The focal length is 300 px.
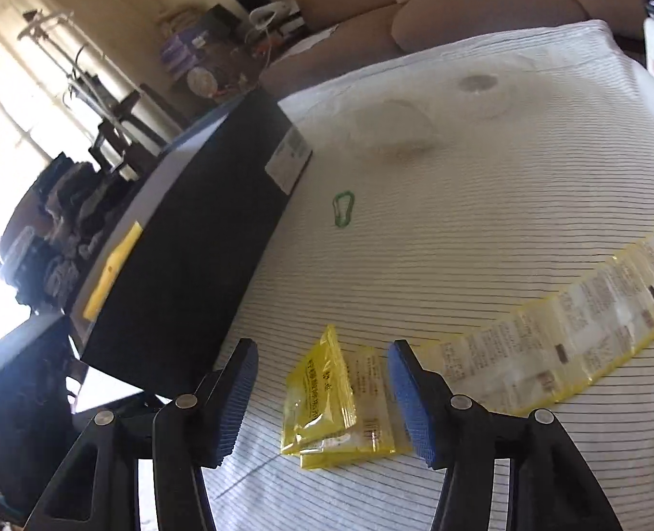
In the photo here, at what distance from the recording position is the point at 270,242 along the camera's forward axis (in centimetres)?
31.0

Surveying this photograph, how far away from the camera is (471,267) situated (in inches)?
7.02

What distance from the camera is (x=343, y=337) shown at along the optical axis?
20.3 centimetres

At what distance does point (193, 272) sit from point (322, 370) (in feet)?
0.481

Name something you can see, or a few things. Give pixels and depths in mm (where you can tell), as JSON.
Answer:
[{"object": "green carabiner", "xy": [344, 209], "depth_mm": 278}, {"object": "strip", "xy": [617, 312]}, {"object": "black box", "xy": [194, 235], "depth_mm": 236}]

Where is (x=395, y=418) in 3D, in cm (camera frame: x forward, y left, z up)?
(13.4, -3.5, -7.8)

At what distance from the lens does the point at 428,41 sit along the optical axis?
66.4 centimetres

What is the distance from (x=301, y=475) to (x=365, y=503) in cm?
4.8

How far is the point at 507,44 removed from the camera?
0.266 meters

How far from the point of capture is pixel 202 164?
23.9 cm

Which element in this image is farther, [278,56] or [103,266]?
[278,56]

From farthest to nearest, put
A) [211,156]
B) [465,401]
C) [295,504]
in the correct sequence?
[211,156] > [295,504] > [465,401]

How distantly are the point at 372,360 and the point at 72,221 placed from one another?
4.237ft

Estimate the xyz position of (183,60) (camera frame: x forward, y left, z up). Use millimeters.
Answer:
(1423, 930, 1346)

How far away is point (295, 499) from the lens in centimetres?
14.7

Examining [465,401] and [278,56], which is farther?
[278,56]

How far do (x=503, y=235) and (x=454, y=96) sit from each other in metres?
0.169

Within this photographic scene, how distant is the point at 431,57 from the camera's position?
343 millimetres
